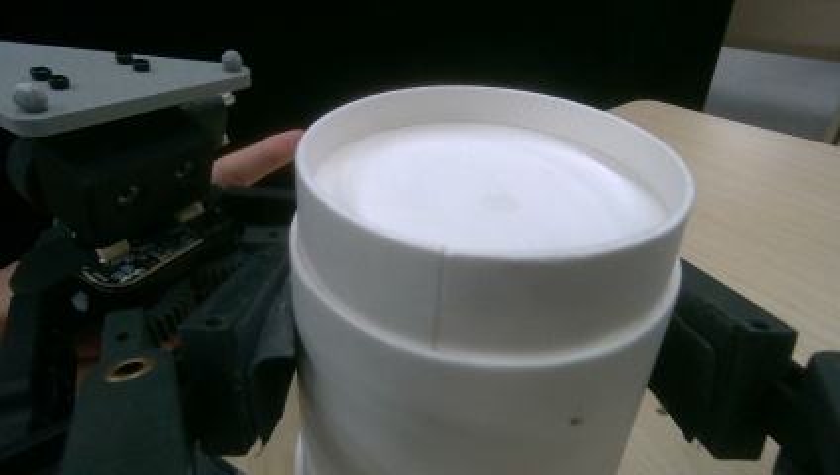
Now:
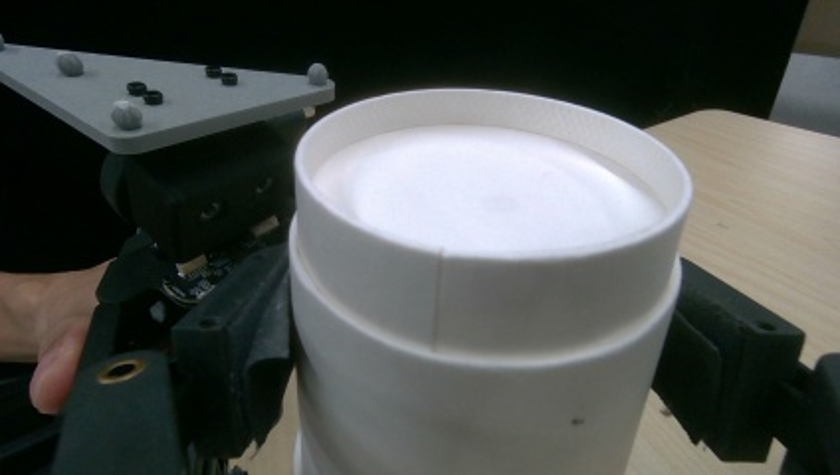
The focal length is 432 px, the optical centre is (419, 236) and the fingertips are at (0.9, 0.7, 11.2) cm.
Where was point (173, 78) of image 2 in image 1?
[79, 63]
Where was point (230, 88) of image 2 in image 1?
[142, 73]
